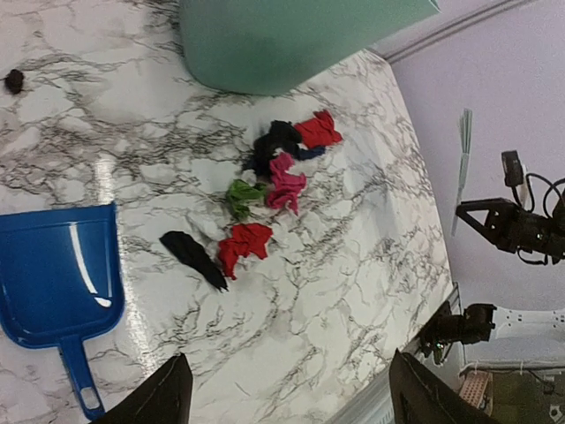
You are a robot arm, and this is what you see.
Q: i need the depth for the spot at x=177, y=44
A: 0.323m
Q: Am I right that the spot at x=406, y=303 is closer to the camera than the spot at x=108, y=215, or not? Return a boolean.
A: False
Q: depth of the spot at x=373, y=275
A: 0.494m
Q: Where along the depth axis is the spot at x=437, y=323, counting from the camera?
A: 0.618m
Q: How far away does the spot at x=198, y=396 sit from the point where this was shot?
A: 0.259m
